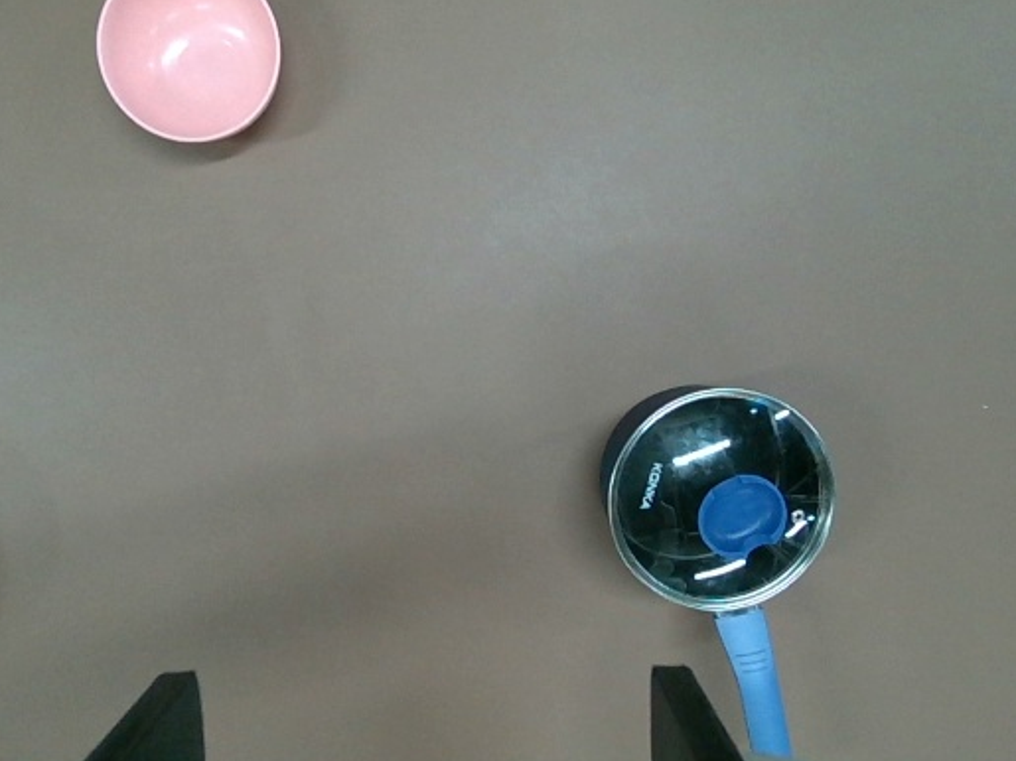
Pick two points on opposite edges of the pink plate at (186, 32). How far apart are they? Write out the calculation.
Physical size ≈ 13.6 cm
Edge pixels: (97, 47), (279, 47)
Apparent size = 279 - 97 = 182 px
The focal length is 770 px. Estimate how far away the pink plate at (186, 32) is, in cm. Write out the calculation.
Distance from the camera = focal length · physical size / apparent size = 770 · 13.6 / 182 = 57.5 cm
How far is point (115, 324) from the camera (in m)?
0.643
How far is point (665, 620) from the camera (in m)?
0.676
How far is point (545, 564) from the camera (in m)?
0.669
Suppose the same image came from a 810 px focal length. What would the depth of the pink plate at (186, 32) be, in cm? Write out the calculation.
Distance from the camera = focal length · physical size / apparent size = 810 · 13.6 / 182 = 60.5 cm
